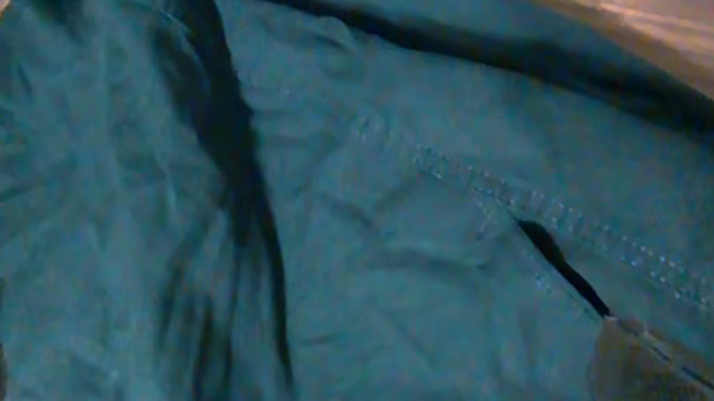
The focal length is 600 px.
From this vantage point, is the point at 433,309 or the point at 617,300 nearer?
the point at 617,300

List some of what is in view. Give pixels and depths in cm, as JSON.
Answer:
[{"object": "dark cloth", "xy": [374, 225], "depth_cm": 26.2}]

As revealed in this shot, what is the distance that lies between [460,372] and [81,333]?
0.597 feet

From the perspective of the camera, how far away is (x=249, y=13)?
27.3cm

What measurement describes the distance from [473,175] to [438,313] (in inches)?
2.36

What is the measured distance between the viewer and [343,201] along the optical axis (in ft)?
0.875

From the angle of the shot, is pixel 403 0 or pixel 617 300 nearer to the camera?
pixel 617 300

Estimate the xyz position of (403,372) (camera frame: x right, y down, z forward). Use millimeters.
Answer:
(19, 73, 265)

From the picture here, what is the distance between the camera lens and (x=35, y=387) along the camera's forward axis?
29.5cm

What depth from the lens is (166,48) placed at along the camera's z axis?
25.9 centimetres

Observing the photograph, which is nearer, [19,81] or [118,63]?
[118,63]

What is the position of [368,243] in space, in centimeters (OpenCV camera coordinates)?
(0.4, 1.8, 26.4)

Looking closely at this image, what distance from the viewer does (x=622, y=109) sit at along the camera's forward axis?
0.243 m

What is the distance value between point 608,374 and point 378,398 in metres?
0.183

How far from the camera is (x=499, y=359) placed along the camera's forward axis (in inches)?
9.89

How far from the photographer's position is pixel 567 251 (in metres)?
0.237

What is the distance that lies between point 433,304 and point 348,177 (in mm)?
64

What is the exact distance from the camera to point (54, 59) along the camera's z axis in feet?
0.964
